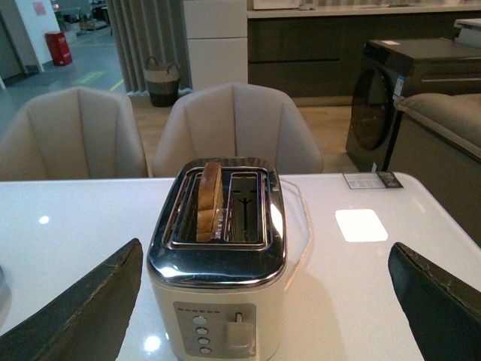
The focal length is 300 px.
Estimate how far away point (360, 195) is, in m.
0.714
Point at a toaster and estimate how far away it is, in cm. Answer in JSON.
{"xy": [219, 286], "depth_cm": 28.4}
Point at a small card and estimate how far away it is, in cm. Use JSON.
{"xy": [379, 180], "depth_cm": 76.4}
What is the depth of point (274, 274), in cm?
29.5
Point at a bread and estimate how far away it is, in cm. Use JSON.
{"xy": [209, 203], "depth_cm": 34.7}
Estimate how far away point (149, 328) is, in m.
0.439
